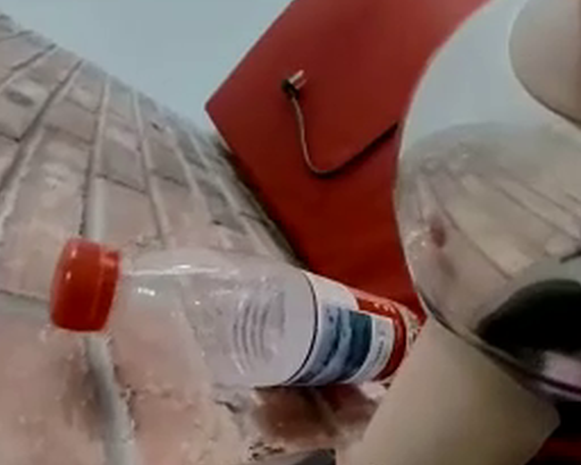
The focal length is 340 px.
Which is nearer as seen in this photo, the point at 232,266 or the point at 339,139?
the point at 232,266

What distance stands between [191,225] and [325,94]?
246mm

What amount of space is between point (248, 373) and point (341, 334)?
5.0 centimetres

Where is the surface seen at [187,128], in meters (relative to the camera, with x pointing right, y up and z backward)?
(-0.210, 0.208, -0.713)

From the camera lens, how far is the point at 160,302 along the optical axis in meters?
0.137

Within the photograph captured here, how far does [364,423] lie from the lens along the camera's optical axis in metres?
0.190

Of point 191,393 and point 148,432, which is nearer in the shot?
point 148,432

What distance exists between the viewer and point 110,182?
0.980ft

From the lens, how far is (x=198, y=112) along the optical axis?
0.821 metres

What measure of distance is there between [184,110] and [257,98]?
300mm

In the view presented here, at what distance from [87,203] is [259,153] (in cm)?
29.2

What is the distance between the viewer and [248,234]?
401 mm

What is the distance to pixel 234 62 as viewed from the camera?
2.588 feet

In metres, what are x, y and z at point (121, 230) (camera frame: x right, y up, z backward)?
(-0.118, 0.004, -0.246)

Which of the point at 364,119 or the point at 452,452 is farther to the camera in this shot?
the point at 364,119

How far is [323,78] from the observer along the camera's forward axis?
462mm

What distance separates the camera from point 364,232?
12.66 inches

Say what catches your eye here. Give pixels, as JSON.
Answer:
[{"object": "straight wooden handle", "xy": [436, 441]}]
